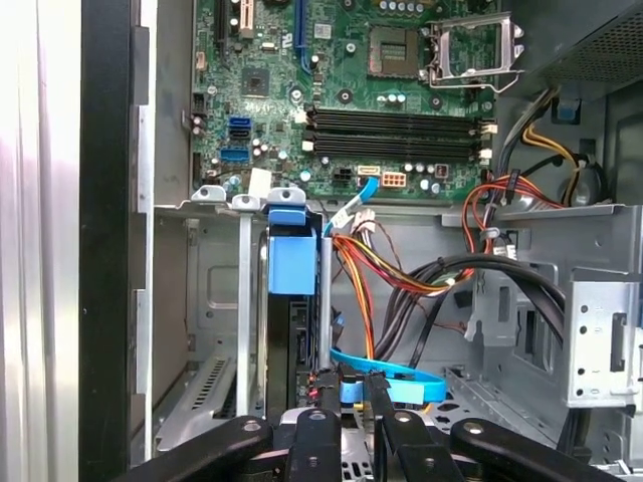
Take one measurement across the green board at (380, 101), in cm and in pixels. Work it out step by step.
Actual size ≈ 24.2 cm
Opposite edges: (193, 101), (492, 101)
Size in pixels = 492 − 193 = 299 px
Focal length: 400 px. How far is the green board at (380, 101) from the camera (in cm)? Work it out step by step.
Depth = focal length × actual size ÷ size in pixels = 400 × 24.2 ÷ 299 = 32.4 cm
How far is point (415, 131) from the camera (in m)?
0.32
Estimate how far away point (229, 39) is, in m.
0.31
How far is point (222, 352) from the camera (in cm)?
33.1
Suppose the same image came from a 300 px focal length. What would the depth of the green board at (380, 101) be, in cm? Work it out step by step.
Depth = focal length × actual size ÷ size in pixels = 300 × 24.2 ÷ 299 = 24.3 cm
